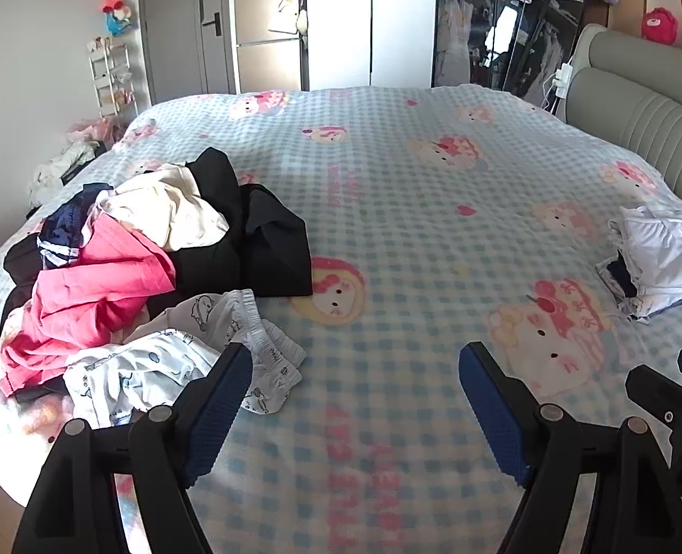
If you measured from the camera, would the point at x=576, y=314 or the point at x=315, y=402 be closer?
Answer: the point at x=315, y=402
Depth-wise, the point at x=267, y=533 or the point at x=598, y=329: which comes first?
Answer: the point at x=267, y=533
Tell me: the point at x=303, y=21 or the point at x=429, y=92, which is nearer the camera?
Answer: the point at x=429, y=92
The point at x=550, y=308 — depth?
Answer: about 39.8 centimeters
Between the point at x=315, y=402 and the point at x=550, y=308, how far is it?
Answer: about 34.2 centimeters
